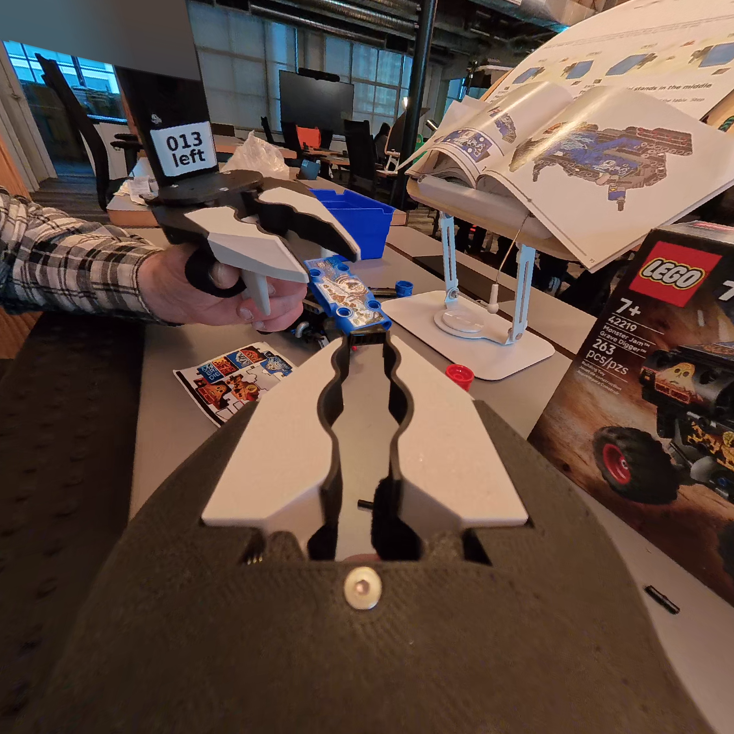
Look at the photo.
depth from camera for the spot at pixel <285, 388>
Around 9.8 centimetres.
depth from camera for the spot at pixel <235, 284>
Around 20.9 centimetres.
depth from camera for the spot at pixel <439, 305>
Around 52.0 centimetres.
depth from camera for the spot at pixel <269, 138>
Around 473.1 centimetres.
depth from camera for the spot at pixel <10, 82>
Around 376.4 centimetres.
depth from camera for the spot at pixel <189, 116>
Around 20.8 centimetres.
